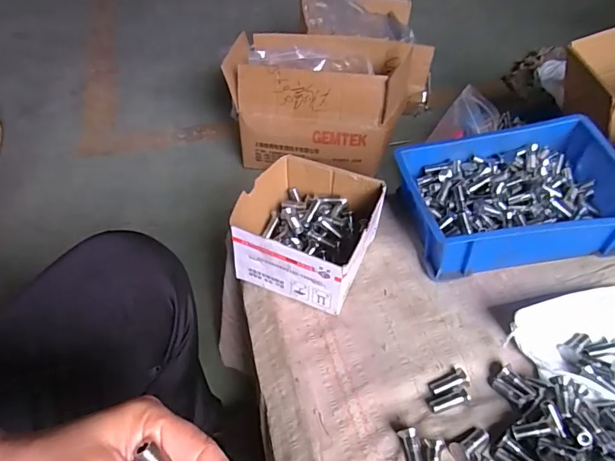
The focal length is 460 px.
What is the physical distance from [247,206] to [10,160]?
3.275ft

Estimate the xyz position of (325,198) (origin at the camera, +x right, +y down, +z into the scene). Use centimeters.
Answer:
(2.2, -3.9, 56.2)

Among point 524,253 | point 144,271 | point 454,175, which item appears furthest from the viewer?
point 454,175

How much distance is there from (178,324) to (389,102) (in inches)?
31.76

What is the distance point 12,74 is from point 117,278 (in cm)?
162.7

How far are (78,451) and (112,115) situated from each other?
1394 mm

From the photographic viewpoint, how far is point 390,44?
3.867ft

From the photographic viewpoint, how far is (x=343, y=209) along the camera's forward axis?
564 millimetres

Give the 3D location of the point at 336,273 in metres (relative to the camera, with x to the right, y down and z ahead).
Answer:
(0.028, 0.042, 0.443)

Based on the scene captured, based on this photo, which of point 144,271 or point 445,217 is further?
point 445,217

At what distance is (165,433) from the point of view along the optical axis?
22.8 cm

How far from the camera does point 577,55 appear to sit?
93.6cm

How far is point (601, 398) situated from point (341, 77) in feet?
2.616

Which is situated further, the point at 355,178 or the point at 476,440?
the point at 355,178

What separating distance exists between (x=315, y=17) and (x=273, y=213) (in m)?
1.054

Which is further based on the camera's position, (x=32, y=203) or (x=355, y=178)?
(x=32, y=203)

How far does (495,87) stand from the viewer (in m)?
1.595

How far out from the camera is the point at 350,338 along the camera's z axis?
47.7cm

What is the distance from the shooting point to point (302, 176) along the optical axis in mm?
573

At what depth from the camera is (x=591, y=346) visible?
1.543ft

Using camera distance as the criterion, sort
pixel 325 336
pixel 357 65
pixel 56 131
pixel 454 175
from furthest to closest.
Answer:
pixel 56 131, pixel 357 65, pixel 454 175, pixel 325 336

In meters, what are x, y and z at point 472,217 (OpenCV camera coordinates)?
(0.195, -0.016, 0.541)

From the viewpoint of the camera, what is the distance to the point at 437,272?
1.746 feet
